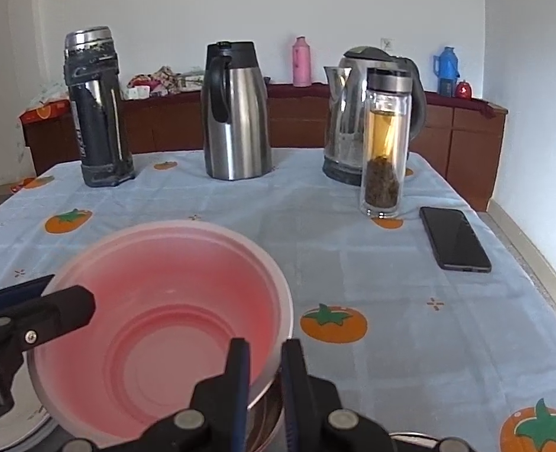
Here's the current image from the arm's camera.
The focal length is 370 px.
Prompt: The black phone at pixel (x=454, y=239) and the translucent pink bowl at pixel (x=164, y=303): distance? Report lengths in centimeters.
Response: 40.9

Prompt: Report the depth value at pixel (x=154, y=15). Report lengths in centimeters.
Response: 230.3

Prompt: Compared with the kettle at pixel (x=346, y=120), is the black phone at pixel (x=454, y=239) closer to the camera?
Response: Yes

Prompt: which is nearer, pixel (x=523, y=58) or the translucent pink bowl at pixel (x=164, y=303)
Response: translucent pink bowl at pixel (x=164, y=303)

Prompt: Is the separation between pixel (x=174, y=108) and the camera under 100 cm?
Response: No

